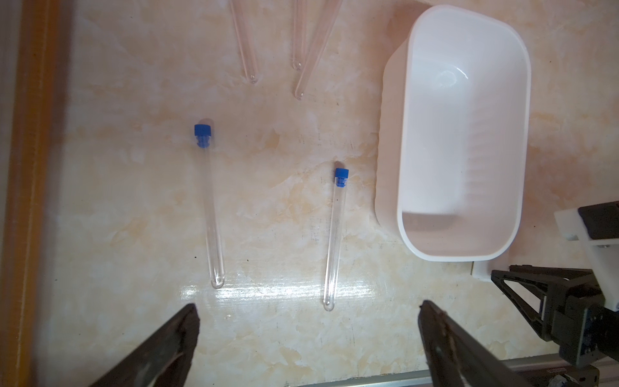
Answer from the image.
For the fingertips to be even with the test tube at (340, 171), the arm must advance 17.3 centimeters.
Taken left-right from the claw, the test tube at (340, 171) is located 4.1 centimeters right.
